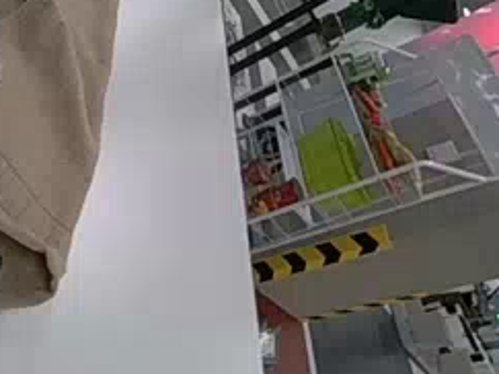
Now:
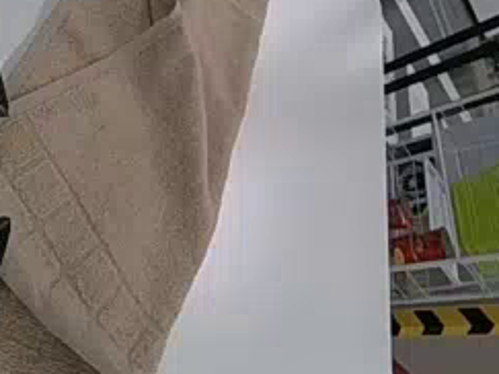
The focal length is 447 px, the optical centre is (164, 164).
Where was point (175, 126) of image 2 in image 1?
[57, 79]
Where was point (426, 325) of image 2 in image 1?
[292, 265]
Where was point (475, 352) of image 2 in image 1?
[331, 279]
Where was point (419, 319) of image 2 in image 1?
[287, 261]
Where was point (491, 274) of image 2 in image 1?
[333, 210]
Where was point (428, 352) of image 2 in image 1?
[297, 287]
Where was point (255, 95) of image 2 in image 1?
[119, 60]
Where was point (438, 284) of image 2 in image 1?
[297, 228]
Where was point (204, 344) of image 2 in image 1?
[101, 246]
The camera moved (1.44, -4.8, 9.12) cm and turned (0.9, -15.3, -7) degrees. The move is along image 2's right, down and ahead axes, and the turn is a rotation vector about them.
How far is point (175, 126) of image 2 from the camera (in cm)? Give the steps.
In image 1: (57, 79)
Lens distortion: small
Corrected for the turn = (57, 79) rotated by (-0.9, 15.3, 7) degrees = (189, 83)
Disparity in y = 83 - 126 = -43 px
Pixels from centre = 83 - 164 = -81 px
Depth = (focal length * move down - pixels from centre * move ahead) / disparity = (447 * (-4.8) - (-81) * 9.12) / (-43) = (-2145.6 - (-738.72)) / (-43) = -1406.88 / (-43) = 32.7 cm
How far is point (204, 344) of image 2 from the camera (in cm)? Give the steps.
In image 1: (101, 246)
Lens distortion: small
Corrected for the turn = (101, 246) rotated by (-0.9, 15.3, 7) degrees = (211, 252)
Disparity in y = 252 - 344 = -92 px
Pixels from centre = 252 - 164 = 88 px
Depth = (focal length * move down - pixels from centre * move ahead) / disparity = (447 * (-4.8) - 88 * 9.12) / (-92) = (-2145.6 - 802.56) / (-92) = -2948.16 / (-92) = 32.0 cm
